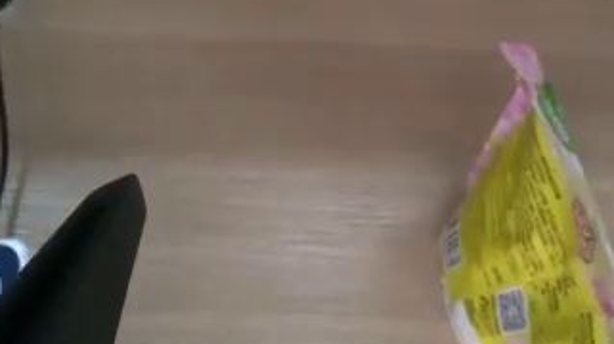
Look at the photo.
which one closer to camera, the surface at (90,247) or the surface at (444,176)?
The surface at (90,247)
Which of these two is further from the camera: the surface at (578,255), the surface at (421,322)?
The surface at (421,322)
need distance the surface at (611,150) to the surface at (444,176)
Roughly 127 millimeters
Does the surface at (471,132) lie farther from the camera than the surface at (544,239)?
Yep
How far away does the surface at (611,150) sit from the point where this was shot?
Roughly 455 millimeters
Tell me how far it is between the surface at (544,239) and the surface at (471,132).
Roughly 170 millimeters
